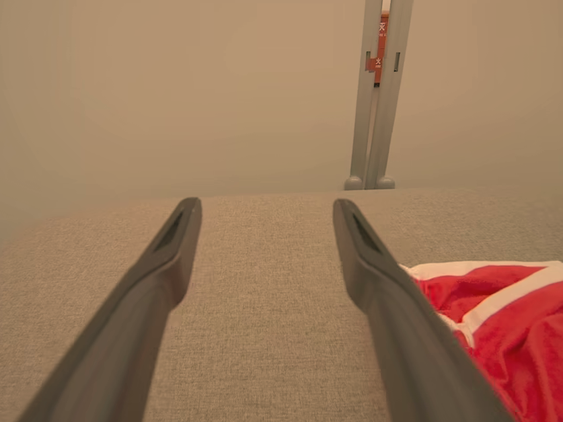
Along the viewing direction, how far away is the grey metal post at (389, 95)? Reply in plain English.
Somewhere near 655 millimeters.
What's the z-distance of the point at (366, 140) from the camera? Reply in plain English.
The depth is 708 millimeters.
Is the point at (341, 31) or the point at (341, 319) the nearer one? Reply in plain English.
The nearer one is the point at (341, 319).
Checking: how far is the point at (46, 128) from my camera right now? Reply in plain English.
Roughly 647 millimeters.
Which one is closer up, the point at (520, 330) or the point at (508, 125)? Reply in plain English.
The point at (520, 330) is the nearer one.
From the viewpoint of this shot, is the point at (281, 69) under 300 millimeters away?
no
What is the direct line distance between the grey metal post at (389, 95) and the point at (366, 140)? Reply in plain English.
Best guess: 100 millimeters.
